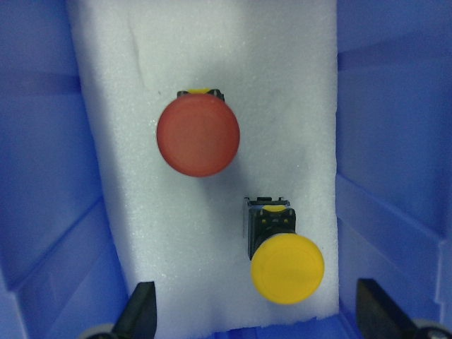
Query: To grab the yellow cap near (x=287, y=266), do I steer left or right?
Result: right
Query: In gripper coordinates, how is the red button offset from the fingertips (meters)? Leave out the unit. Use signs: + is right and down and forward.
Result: [-0.025, -0.076, -0.006]
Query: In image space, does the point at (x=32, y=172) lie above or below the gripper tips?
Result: above
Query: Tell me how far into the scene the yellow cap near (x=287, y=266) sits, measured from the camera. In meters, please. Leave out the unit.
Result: 0.166
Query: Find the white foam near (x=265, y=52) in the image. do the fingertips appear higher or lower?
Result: lower
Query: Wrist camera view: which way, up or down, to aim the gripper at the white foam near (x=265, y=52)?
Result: up
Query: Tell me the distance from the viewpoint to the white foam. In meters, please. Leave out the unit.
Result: 0.215
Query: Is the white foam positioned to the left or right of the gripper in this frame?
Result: right
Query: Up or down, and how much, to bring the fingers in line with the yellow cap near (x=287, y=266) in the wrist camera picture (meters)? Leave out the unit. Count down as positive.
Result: -0.008
